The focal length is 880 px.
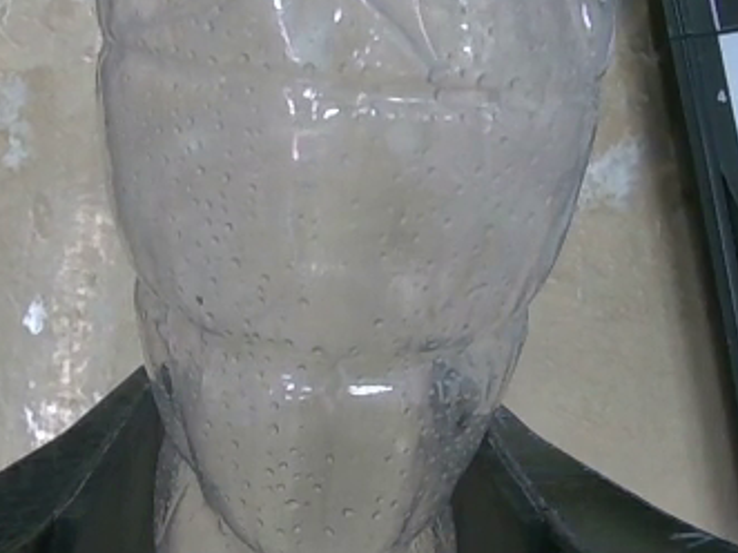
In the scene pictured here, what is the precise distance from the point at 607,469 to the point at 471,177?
0.209m

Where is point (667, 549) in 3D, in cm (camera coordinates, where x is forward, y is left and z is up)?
(7.3, -2.4, -2.2)

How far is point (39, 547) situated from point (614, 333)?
0.224 meters

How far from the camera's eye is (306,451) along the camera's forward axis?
8.7 centimetres

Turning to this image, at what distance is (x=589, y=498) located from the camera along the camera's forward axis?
89 mm

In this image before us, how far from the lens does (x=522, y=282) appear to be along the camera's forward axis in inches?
3.57

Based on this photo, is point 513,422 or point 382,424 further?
point 513,422

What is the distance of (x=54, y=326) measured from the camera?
0.256 m

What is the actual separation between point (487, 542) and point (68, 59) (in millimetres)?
215

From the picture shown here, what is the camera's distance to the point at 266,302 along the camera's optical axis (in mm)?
83

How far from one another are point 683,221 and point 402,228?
0.216 meters

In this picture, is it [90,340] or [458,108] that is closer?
[458,108]

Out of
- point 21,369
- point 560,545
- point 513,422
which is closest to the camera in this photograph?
point 560,545

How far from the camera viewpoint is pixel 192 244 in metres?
0.084

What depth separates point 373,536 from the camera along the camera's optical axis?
0.302 ft

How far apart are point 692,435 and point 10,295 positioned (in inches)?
8.28

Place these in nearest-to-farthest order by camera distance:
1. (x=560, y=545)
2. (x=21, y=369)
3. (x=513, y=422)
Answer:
(x=560, y=545), (x=513, y=422), (x=21, y=369)

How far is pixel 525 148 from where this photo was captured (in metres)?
0.083

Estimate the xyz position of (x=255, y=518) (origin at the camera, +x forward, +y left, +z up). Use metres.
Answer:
(0.091, 0.012, -0.025)

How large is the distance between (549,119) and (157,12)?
0.124ft

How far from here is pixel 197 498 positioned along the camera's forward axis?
0.100 m

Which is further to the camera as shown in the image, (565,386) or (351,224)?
(565,386)

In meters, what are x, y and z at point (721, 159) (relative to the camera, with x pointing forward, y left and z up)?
(0.257, -0.100, 0.033)
